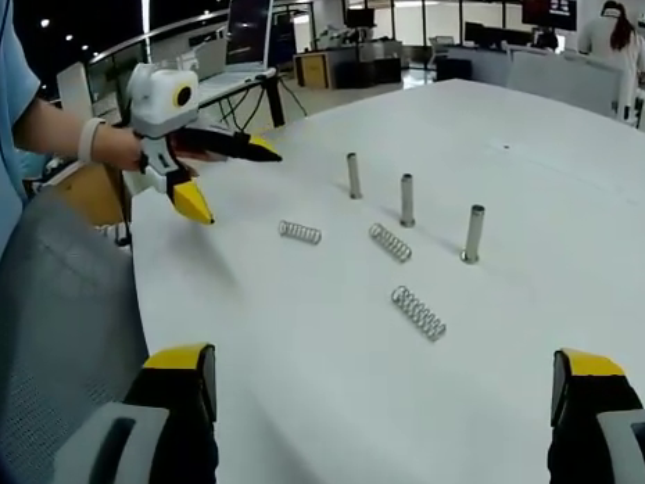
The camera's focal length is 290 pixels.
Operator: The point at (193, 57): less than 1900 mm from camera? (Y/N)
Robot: N
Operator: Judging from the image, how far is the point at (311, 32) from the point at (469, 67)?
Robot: Somewhere around 348.4 cm.
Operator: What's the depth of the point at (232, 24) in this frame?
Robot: That's 63.7 cm.
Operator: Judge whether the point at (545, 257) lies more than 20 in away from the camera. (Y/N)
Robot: N
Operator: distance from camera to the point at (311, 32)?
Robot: It's 507.9 cm away.
